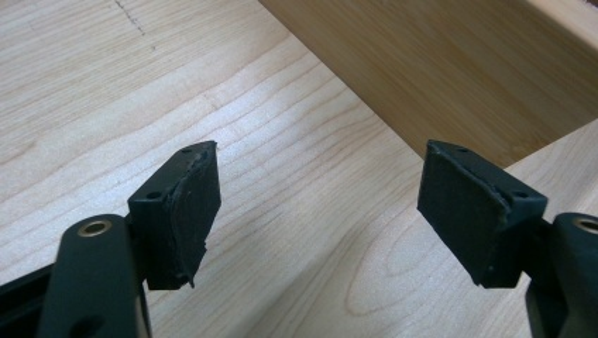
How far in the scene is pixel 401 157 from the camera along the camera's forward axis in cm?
13.8

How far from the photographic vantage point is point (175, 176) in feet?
0.262

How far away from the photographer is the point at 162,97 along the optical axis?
138mm

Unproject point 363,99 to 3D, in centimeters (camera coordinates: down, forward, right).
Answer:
(-3.3, 14.7, 3.2)

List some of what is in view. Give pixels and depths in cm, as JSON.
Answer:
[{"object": "box wall", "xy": [452, 64], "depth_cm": 10.0}]

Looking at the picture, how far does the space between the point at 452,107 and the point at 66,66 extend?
0.544 ft

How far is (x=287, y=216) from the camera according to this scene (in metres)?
0.122

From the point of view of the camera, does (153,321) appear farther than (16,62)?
No

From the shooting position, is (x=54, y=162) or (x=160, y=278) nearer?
(x=160, y=278)

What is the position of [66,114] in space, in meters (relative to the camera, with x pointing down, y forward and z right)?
(-0.023, 0.129, -0.098)

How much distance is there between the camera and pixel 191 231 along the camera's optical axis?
0.081 m

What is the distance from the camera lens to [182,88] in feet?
0.463

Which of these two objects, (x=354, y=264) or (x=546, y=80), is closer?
(x=546, y=80)

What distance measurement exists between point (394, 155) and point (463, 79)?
0.150ft

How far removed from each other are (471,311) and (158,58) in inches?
6.83

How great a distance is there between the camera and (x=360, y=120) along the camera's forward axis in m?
0.144

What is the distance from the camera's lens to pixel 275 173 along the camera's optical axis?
0.129 metres

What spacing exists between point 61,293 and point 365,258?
0.096 metres
